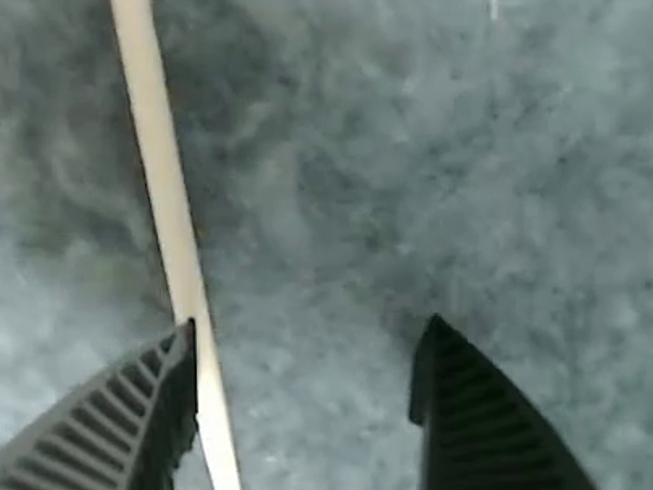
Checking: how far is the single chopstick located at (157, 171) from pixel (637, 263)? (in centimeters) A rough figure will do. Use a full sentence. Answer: The single chopstick located at (157, 171) and pixel (637, 263) sit about 7 centimeters from each other.
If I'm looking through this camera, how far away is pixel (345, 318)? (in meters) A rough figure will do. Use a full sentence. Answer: The range from the camera to pixel (345, 318) is 0.12 meters.
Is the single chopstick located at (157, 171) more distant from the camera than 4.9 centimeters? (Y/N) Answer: Y.
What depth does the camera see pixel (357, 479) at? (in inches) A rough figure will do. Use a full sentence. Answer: The z-distance from the camera to pixel (357, 479) is 5 inches.
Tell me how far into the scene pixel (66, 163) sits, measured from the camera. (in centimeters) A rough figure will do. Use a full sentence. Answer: From the lens, pixel (66, 163) is about 11 centimeters away.
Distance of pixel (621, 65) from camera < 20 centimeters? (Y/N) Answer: Y.
